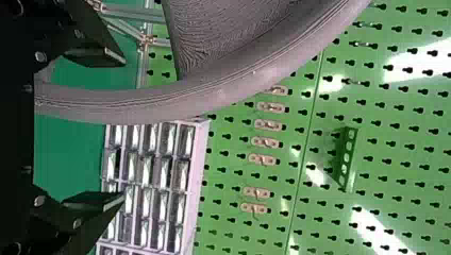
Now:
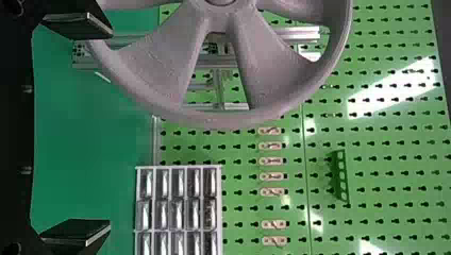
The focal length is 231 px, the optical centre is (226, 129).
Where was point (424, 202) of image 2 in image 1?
[435, 202]
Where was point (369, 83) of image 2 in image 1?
[420, 47]
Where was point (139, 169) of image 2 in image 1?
hidden
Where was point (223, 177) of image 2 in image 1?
[210, 134]
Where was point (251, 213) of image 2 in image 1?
[235, 176]
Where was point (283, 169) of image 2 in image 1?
[280, 137]
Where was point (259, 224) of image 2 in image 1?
[240, 189]
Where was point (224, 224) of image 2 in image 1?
[204, 183]
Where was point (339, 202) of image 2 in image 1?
[335, 184]
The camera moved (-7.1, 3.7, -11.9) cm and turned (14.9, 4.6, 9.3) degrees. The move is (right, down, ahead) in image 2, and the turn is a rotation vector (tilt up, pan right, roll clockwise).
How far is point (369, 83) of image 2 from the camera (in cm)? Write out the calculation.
Match in image 1: (420, 47)
Lens distortion: small
Without the rotation = (420, 47) rotated by (-14.9, -4.6, -9.3) degrees = (370, 88)
Shift in y = 88 - 83 = 5 px, too small to triangulate
Depth by eye ≈ 79.0 cm
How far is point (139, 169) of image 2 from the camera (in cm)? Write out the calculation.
Match in image 1: hidden, so can't triangulate
Depth by eye ≈ 61.3 cm
